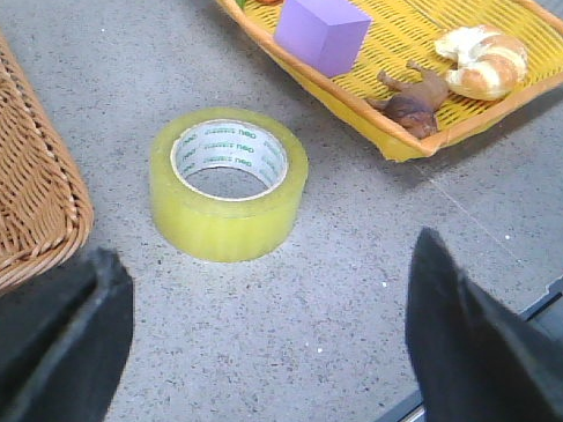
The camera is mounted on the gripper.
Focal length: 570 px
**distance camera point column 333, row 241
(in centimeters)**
Estimated at 42.1 cm.

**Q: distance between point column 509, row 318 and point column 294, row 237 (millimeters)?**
Just about 334 mm.

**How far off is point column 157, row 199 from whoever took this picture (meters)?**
About 0.382 m from the camera.

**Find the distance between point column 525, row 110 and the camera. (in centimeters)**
Estimated at 56.5 cm.

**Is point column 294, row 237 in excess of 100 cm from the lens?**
nope

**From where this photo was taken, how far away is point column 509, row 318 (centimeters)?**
About 8.6 cm from the camera.

